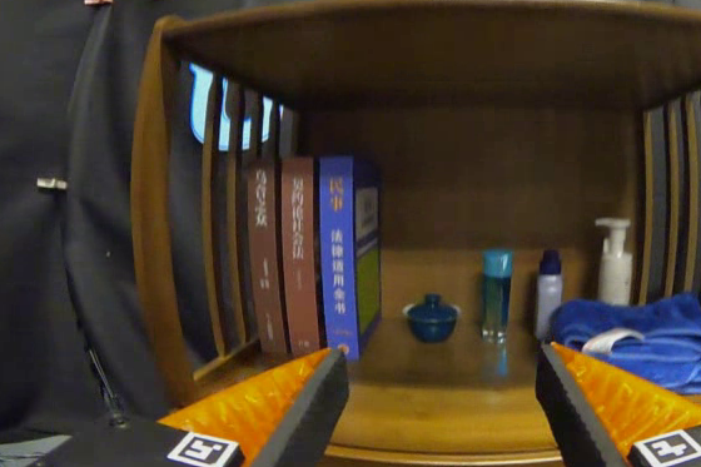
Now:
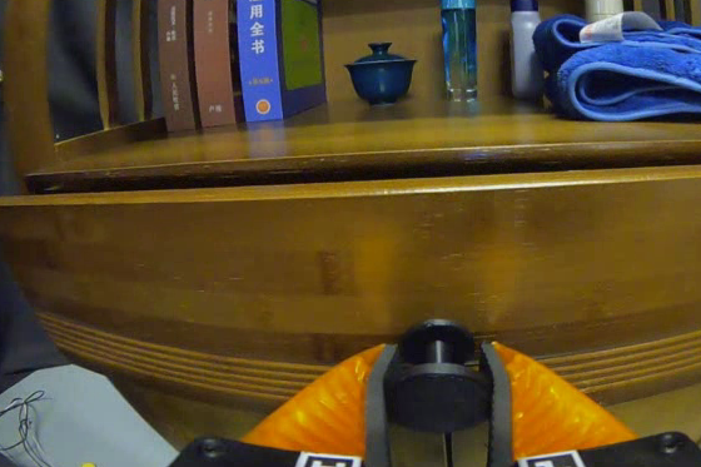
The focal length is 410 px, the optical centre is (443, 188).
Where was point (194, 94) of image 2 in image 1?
[286, 332]
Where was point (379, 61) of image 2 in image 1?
[432, 320]
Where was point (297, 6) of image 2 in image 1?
[366, 260]
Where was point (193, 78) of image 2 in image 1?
[285, 320]
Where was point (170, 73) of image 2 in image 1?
[265, 311]
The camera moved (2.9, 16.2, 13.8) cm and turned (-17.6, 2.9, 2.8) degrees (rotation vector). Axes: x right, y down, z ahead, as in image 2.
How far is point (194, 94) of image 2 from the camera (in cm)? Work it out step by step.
In image 1: (286, 332)
Lens distortion: too large to triangulate
Estimated depth ≈ 31.8 cm
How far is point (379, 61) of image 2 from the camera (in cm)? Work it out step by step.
In image 1: (432, 320)
Lens distortion: too large to triangulate
Estimated depth ≈ 36.4 cm
